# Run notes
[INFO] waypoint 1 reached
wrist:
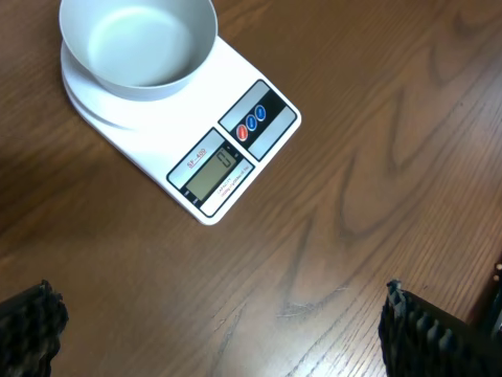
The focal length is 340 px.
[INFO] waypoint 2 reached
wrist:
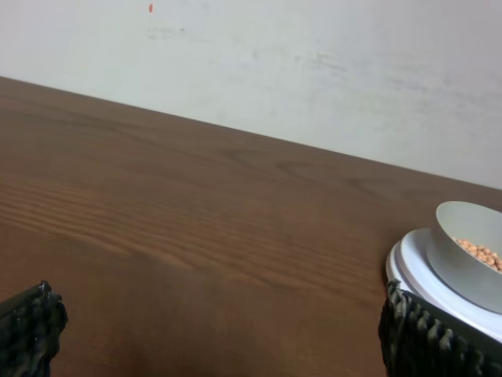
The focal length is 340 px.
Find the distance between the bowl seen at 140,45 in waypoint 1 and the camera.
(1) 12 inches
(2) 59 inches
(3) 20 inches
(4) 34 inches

1

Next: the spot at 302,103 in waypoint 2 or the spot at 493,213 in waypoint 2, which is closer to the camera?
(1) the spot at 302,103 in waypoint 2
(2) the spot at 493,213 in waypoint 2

2

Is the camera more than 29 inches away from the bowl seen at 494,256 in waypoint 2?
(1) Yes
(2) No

2

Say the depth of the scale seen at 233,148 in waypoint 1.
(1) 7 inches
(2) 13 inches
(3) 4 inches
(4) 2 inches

2

